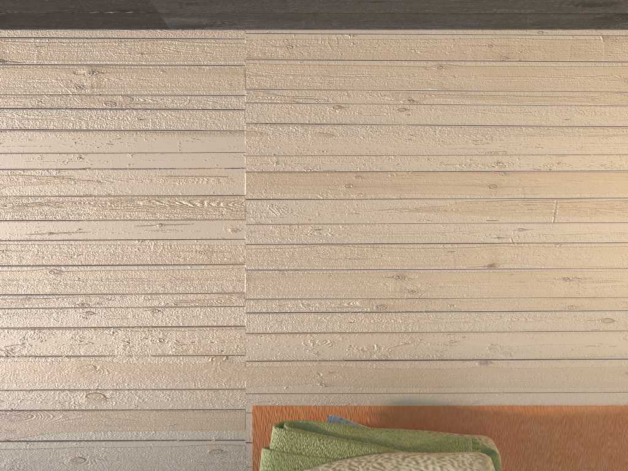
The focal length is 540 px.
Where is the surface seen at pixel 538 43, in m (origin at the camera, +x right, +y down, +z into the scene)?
(0.38, -0.32, 0.91)

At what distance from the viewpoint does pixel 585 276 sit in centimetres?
91

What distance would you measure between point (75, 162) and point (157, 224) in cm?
17

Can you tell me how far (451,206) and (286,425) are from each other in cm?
44

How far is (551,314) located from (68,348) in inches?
31.9

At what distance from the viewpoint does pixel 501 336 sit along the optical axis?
911 millimetres

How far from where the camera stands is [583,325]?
2.99 feet

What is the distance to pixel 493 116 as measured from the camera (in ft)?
2.99

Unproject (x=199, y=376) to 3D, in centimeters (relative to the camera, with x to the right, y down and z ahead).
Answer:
(-19, 24, 91)

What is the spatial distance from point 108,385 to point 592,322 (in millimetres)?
818

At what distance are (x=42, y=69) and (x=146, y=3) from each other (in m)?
0.24

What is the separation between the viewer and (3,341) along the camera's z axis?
0.91 m

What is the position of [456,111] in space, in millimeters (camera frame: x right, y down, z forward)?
(239, -207, 911)

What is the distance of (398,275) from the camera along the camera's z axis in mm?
911

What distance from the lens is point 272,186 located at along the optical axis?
0.91 metres

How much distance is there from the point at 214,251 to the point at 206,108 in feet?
0.79

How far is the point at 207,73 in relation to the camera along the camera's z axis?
0.91 metres

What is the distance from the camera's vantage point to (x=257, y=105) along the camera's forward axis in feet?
2.99
